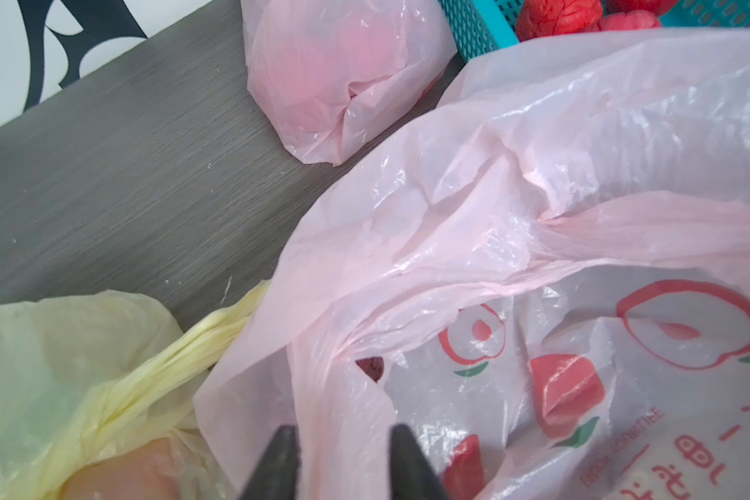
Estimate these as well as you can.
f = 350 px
to point at the pink bag at (533,164) how must the gripper move in left right and up down
Use cm. Answer in JSON. Use signs: + is right and up. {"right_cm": 8.1, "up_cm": 5.3}
Along the approach axis only, how far from the fingertips to the pink bag at (533,164) in cm? Answer in JSON. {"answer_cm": 8.0}
